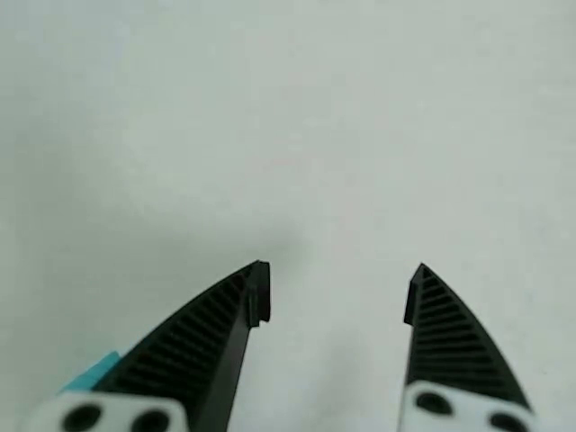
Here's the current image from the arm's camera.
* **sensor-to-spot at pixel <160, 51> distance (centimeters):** 18.6
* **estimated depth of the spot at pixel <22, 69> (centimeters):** 19.8
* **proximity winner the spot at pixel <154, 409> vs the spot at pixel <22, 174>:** spot at pixel <154, 409>
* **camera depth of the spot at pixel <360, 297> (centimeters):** 18.2
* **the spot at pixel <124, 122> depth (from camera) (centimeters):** 19.2
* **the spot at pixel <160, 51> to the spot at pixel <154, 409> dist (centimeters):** 16.2
